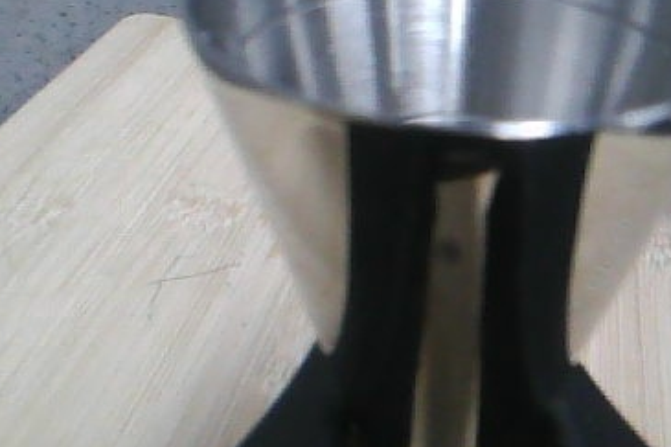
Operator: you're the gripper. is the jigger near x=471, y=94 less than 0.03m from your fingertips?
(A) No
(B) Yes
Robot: (A) No
